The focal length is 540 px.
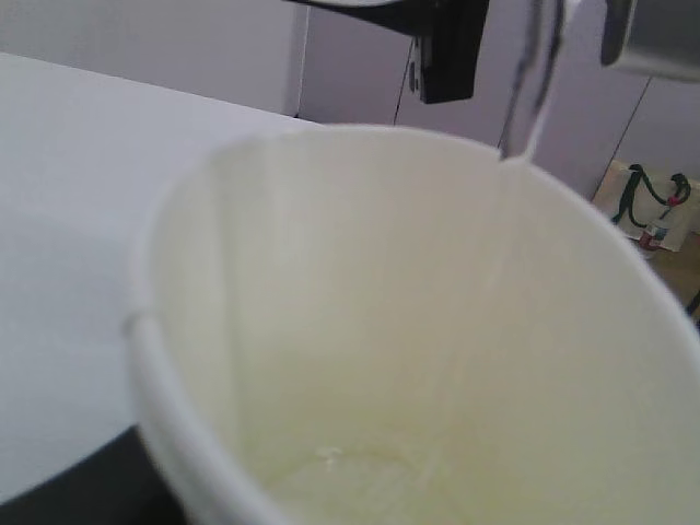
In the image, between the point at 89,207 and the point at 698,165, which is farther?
the point at 698,165

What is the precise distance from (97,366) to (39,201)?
0.451 ft

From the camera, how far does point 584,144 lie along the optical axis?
1793 mm

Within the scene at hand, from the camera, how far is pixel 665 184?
1.871m

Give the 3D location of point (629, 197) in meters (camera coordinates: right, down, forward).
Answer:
(0.956, -0.162, 1.857)

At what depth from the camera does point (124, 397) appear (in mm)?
211

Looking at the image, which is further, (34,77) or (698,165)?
(698,165)

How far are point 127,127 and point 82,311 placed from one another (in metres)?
0.208

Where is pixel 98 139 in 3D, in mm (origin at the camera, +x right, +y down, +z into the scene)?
(-178, -75, 385)

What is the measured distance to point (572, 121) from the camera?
5.745 ft

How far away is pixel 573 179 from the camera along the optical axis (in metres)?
1.865

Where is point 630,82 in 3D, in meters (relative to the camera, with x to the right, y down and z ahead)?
(0.864, -0.500, 1.674)

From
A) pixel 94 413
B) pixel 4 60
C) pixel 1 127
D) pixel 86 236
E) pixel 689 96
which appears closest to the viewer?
pixel 94 413

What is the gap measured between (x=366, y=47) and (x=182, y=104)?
1.316 metres

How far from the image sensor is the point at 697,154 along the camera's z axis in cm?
181.0

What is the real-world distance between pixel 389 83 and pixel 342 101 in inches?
6.43

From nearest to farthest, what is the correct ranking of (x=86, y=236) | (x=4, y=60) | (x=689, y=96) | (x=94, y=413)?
(x=94, y=413), (x=86, y=236), (x=4, y=60), (x=689, y=96)

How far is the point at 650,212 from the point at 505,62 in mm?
765

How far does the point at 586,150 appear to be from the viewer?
180.5 centimetres

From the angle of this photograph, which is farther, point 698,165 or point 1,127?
point 698,165

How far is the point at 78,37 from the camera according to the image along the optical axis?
2.205 ft

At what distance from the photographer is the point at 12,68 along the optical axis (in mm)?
462
